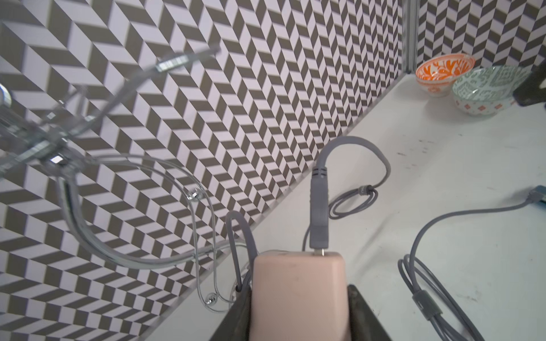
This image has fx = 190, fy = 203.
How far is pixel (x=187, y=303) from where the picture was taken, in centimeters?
39.2 cm.

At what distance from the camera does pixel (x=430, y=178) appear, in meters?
0.356 m.

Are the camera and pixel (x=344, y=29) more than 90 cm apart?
No.

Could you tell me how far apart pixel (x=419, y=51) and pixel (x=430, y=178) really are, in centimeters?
44.9 cm.

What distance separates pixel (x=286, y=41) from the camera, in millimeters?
360 mm.

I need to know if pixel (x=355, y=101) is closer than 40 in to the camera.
Yes.

